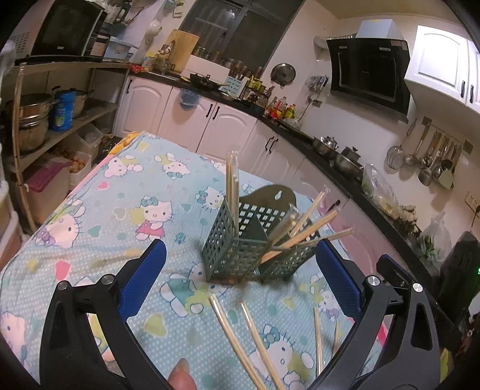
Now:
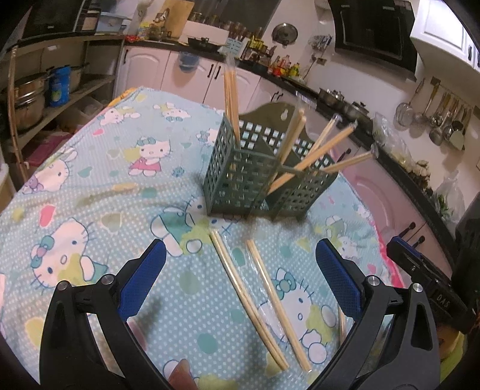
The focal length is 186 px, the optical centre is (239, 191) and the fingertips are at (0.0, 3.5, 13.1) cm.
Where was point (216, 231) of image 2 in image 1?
[214, 295]
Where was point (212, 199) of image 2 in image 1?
[212, 270]
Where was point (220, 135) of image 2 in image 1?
[220, 217]
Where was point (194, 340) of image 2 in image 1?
[199, 379]
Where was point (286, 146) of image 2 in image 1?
[278, 235]
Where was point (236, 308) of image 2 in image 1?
[231, 356]
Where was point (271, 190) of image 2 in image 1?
[263, 261]
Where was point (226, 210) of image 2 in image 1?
[223, 277]
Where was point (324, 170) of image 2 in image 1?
[310, 242]
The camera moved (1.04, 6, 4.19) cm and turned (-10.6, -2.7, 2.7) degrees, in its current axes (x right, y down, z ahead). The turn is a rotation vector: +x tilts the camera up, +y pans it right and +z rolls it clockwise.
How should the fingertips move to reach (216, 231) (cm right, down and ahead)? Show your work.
In image 1: (214, 295)
Lens distortion: too large to triangulate
Depth by eye ≈ 23.3 cm
Right of the camera = (x - centre x) × depth / focal length = (216 - 239) × 23.3 / 186 = -2.9 cm
Down from the camera = (y - centre y) × depth / focal length = (231 - 191) × 23.3 / 186 = 5.0 cm
From the fingertips = (right, down, depth) - fingertips = (-2.9, 5.0, 23.3) - (0.0, 3.5, 13.1) = (-2.9, 1.5, 10.2) cm
Would the fingertips close on that exact spot? no
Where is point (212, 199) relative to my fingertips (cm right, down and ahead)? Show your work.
In image 1: (212, 270)
Lens distortion: too large to triangulate
Depth by eye ≈ 23.5 cm
Right of the camera = (x - centre x) × depth / focal length = (212 - 239) × 23.5 / 186 = -3.4 cm
Down from the camera = (y - centre y) × depth / focal length = (199 - 191) × 23.5 / 186 = 1.0 cm
From the fingertips = (right, down, depth) - fingertips = (-3.4, 1.0, 23.5) - (0.0, 3.5, 13.1) = (-3.4, -2.5, 10.4) cm
Would the fingertips close on that exact spot? no
